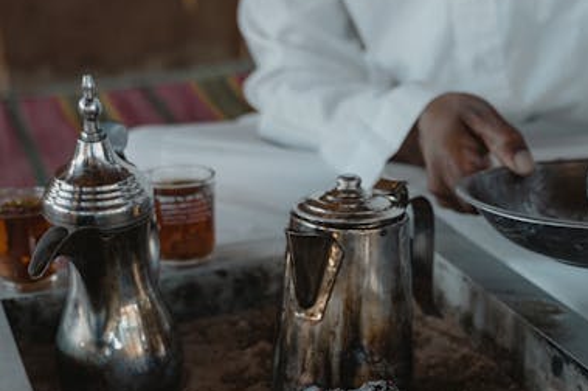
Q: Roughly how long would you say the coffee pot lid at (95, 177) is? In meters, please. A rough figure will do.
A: 0.12 m.
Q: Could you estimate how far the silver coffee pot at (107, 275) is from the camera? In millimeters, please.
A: 1369 mm.
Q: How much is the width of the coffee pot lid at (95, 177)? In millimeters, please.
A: 66 mm.
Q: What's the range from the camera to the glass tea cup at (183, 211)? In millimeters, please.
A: 1601 mm.
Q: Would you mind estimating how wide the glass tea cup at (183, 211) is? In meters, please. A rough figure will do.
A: 0.05 m.
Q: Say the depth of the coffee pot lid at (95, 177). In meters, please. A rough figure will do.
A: 1.35 m.
